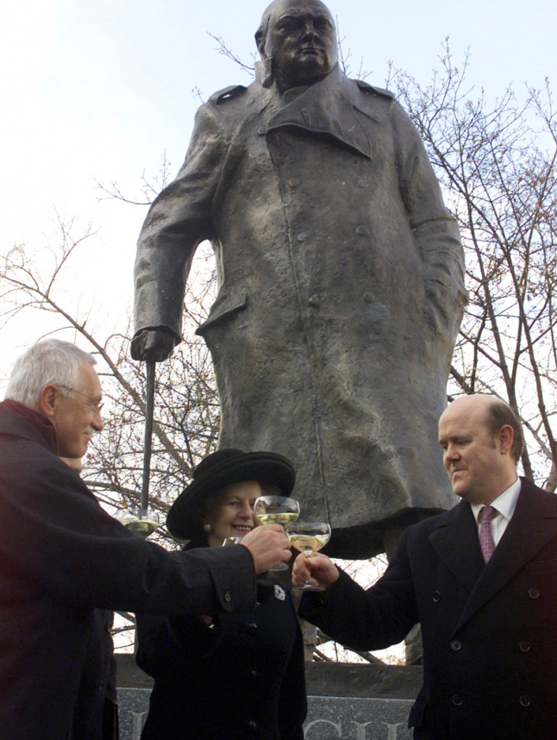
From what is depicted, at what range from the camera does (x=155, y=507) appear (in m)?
14.6

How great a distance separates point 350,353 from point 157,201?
4.27 ft

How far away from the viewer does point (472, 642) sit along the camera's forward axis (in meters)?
2.82

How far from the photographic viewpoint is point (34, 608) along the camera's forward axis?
2.38 m

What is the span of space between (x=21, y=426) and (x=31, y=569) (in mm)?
397

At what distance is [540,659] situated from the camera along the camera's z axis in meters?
2.73

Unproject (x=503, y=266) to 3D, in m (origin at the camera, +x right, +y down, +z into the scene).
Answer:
(2.93, -1.35, 14.17)

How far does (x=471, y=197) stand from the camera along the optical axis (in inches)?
556

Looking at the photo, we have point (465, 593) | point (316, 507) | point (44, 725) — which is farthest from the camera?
point (316, 507)

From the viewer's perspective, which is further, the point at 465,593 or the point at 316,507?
the point at 316,507

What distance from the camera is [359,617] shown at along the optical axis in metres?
3.07

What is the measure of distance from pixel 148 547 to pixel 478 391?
39.7 feet

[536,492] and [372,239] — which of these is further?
[372,239]

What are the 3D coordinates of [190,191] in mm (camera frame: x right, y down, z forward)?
(-417, -852, 5210)

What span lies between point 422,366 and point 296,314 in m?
0.61

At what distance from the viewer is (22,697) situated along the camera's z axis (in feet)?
7.54

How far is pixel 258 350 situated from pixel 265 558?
230 centimetres

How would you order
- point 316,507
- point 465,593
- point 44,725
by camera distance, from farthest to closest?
point 316,507 → point 465,593 → point 44,725

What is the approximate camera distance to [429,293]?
5.01 metres

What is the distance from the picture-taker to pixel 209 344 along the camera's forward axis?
16.7 ft

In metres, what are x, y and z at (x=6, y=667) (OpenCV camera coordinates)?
(-0.57, 0.63, 2.30)

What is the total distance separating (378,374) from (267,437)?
56 cm

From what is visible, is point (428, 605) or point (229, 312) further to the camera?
point (229, 312)
